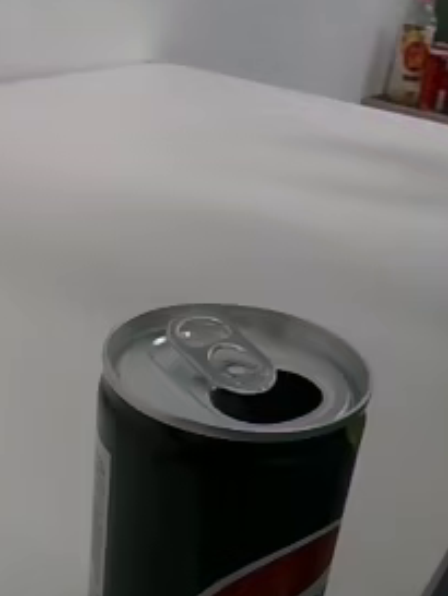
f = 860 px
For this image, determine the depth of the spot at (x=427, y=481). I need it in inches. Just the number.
12.6

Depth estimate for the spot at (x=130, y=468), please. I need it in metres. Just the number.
0.154

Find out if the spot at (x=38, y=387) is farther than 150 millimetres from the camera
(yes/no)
Yes.

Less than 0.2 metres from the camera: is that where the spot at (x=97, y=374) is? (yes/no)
No.

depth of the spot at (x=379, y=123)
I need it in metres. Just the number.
0.911

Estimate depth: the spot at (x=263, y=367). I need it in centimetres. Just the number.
16.8

